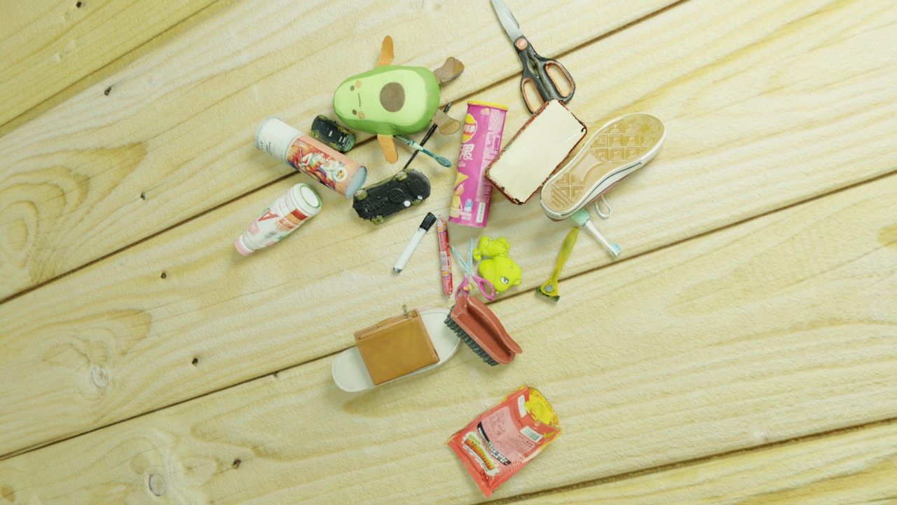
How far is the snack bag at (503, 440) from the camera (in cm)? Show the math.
Opposite edges: (465, 468), (550, 405)
Real span parallel to the image plane ≈ 19.0 cm
Apparent span = √((550 − 465)² + (468 − 405)²) = 106 px
Focal length ≈ 640 px
Distance from the camera = focal length × real span / apparent span = 640 × 19.0 / 106 = 114.7 cm
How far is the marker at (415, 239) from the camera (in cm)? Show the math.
Opposite edges: (433, 214), (395, 271)
Real span parallel to the image plane ≈ 12.8 cm
Apparent span = √((433 − 395)² + (271 − 214)²) = 69 px
Distance from the camera = focal length × real span / apparent span = 640 × 12.8 / 69 = 118.7 cm
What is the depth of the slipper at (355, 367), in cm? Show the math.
Opposite edges: (335, 384), (449, 327)
Real span parallel to the image plane ≈ 23.9 cm
Apparent span = √((449 − 335)² + (384 − 327)²) = 127 px
Distance from the camera = focal length × real span / apparent span = 640 × 23.9 / 127 = 120.4 cm
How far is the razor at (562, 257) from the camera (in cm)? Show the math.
Opposite edges: (575, 226), (553, 300)
Real span parallel to the image plane ≈ 13.3 cm
Apparent span = √((575 − 553)² + (300 − 226)²) = 77 px
Distance from the camera = focal length × real span / apparent span = 640 × 13.3 / 77 = 110.5 cm
